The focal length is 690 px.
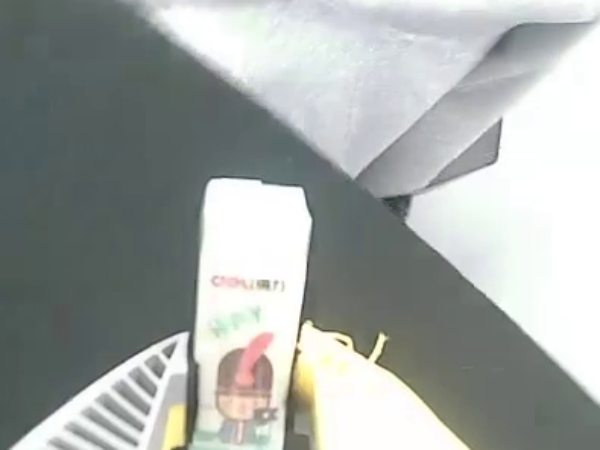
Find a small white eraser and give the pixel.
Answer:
[249,304]

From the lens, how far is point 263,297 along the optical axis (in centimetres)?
11.4

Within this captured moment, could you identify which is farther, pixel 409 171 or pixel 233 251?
pixel 409 171

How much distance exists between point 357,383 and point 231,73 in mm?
384

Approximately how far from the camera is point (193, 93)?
41.0 cm

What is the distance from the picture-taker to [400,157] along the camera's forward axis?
0.624 meters

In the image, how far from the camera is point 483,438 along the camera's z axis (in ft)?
1.736

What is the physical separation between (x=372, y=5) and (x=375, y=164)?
207 mm

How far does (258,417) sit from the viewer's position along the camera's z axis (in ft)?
0.390

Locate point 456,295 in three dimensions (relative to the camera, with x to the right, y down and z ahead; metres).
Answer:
(0.119, 0.054, 0.546)

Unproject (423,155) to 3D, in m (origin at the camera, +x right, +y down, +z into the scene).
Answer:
(0.110, -0.062, 0.624)

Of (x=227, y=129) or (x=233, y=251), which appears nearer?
(x=233, y=251)

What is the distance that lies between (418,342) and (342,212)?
0.358 ft

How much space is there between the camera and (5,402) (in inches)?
11.91

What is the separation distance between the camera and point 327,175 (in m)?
0.477

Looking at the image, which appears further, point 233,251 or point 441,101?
point 441,101

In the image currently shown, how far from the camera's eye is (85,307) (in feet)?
1.102

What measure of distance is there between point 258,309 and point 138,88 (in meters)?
0.297
